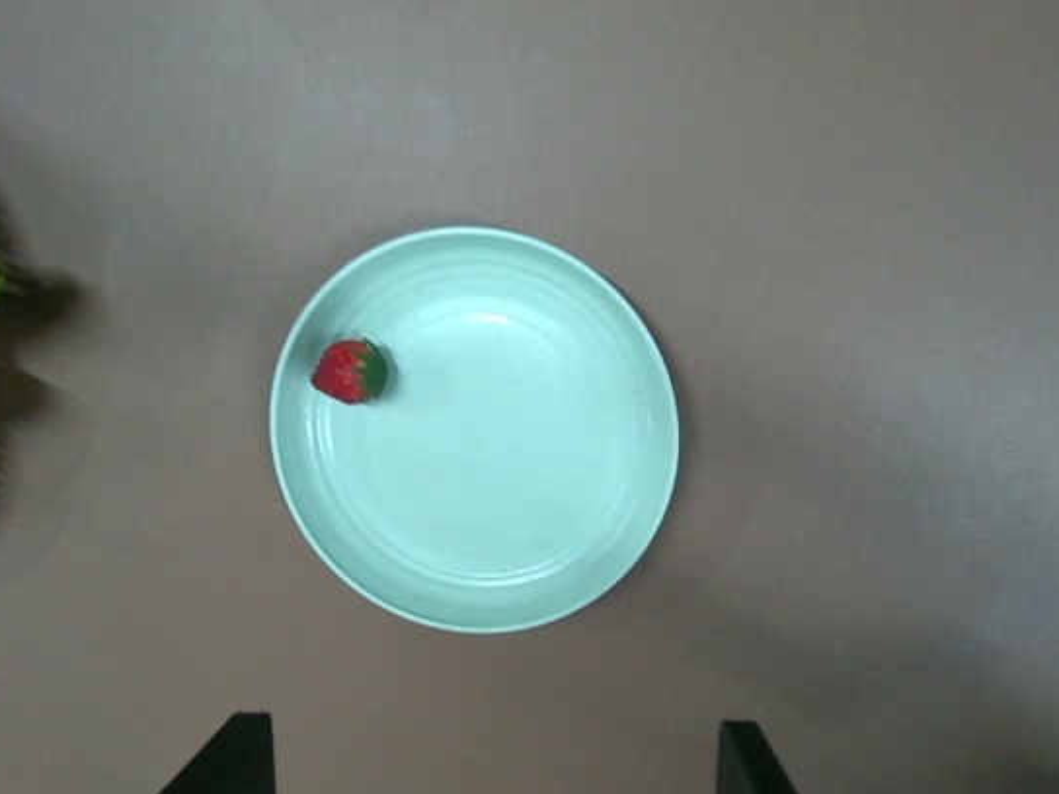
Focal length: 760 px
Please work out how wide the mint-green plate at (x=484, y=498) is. Around 7.8 inches
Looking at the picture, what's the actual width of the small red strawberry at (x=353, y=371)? Around 1.3 inches
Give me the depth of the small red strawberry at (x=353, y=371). Around 13.9 inches
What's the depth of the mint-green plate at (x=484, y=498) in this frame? Around 15.4 inches
